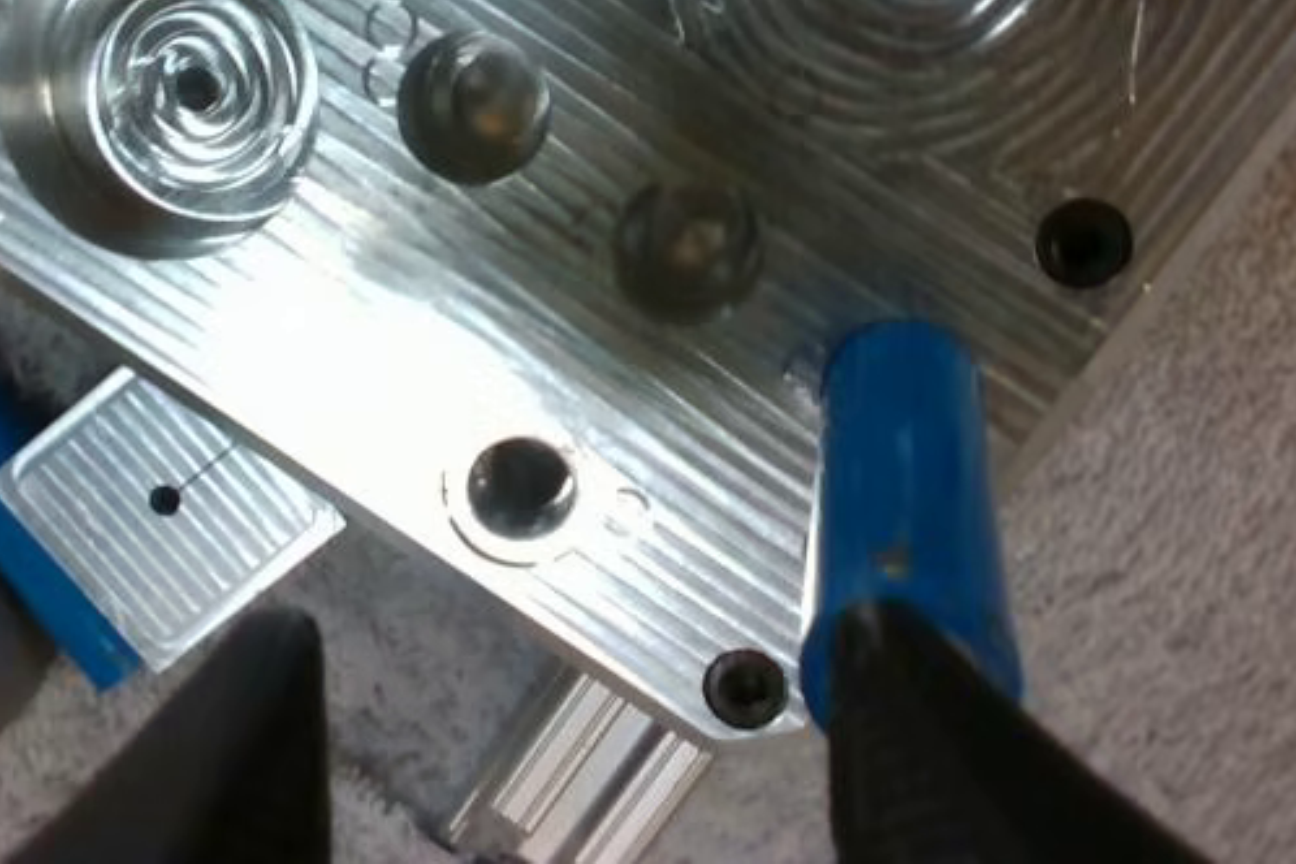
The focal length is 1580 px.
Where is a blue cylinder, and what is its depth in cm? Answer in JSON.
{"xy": [901, 503], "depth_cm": 15.3}
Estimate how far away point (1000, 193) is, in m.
0.184
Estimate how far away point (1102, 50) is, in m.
0.181
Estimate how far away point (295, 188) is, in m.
0.196
